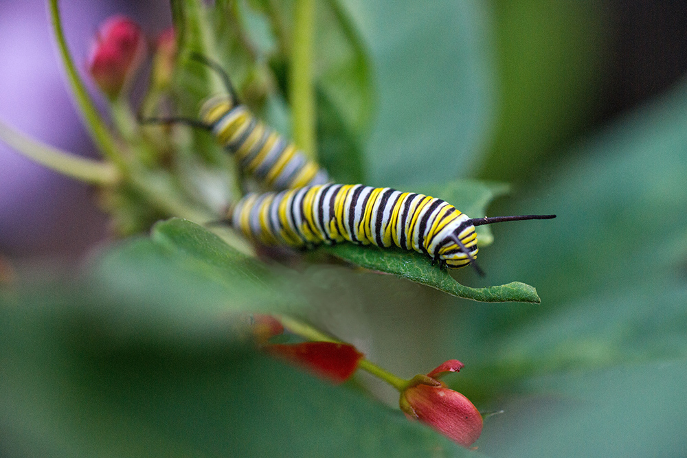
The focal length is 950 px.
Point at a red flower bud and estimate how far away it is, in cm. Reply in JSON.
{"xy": [321, 358], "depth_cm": 12.4}
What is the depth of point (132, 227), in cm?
18.6
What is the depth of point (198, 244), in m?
0.124
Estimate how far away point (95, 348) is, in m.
0.094
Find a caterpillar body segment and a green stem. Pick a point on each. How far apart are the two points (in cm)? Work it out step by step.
Caterpillar body segment: pixel (359, 221), depth ≈ 14.3 cm
Green stem: pixel (324, 337), depth ≈ 12.5 cm
Offset across the image ≈ 1.6 cm
Depth offset = 14.3 − 12.5 = 1.8 cm
Straight-line distance = √(offset across the image² + depth offset²) = √(1.6² + 1.8²) = 2.4 cm
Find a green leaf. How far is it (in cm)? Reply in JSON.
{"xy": [422, 262], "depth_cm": 13.6}
